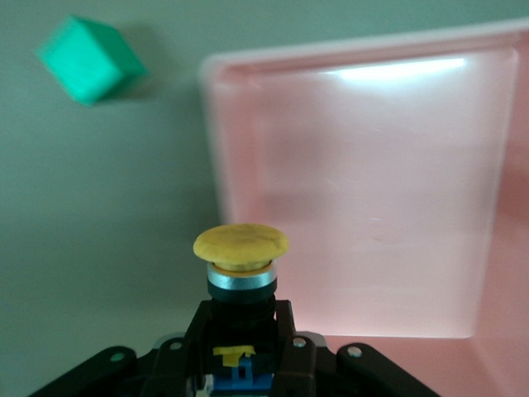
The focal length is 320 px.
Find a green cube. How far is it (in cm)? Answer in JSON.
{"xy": [87, 54], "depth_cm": 25.4}
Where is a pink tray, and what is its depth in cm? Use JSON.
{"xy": [381, 149], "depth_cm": 29.9}
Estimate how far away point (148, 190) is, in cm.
35.2
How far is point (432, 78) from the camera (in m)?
0.27
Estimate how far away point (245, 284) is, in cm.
12.7
